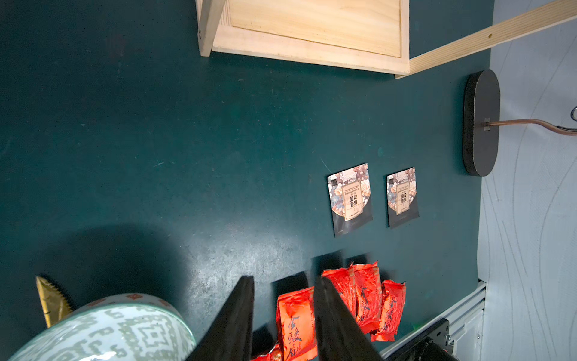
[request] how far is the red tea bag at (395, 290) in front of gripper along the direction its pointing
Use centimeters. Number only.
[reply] 15.2
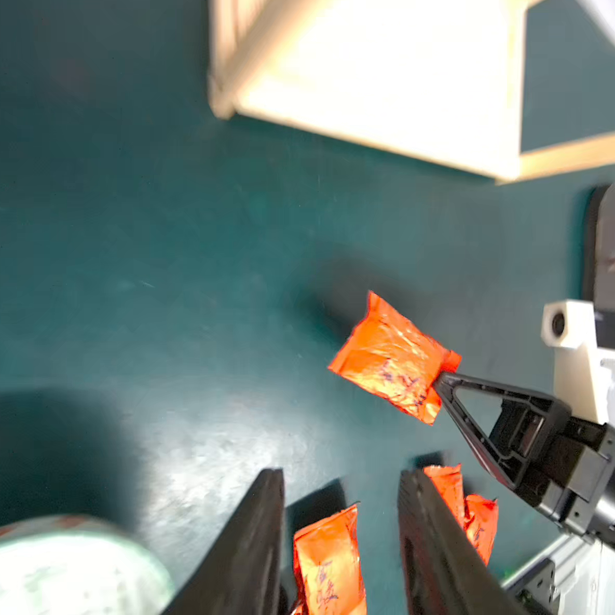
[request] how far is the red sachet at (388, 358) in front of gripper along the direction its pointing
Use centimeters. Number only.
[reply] 12.2
